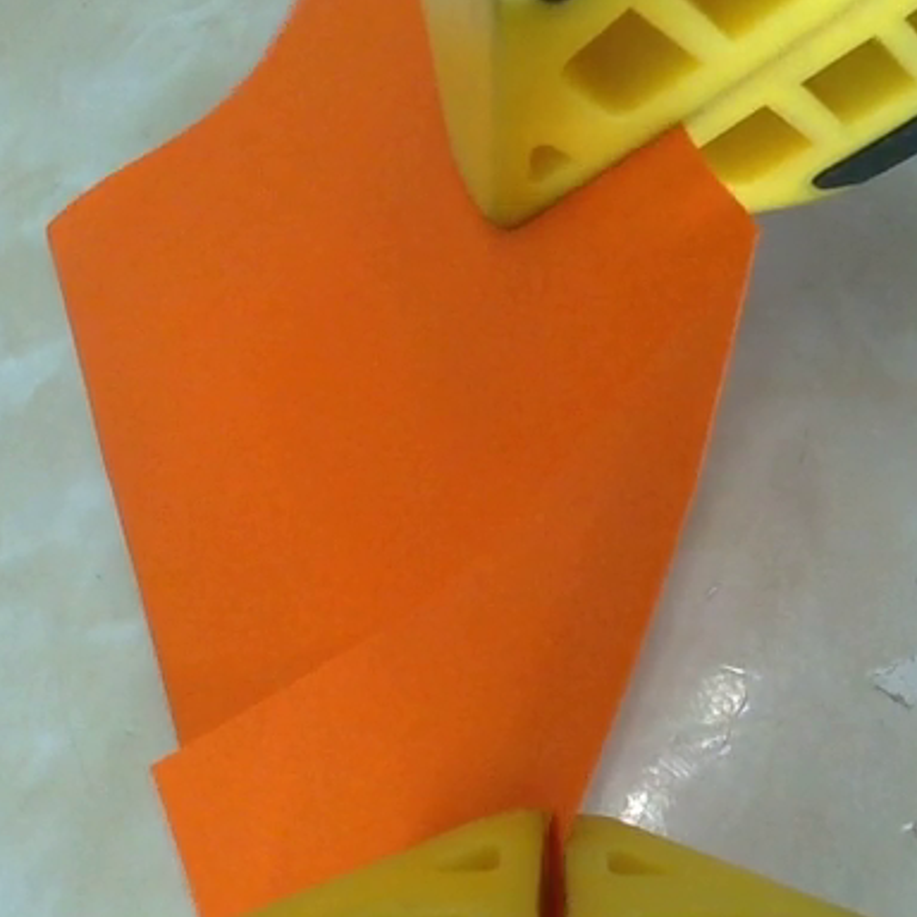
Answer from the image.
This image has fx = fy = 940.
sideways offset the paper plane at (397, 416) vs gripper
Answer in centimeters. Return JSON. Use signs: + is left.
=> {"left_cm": 2.0}
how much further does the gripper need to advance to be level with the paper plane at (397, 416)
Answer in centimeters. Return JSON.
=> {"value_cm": 4.4}
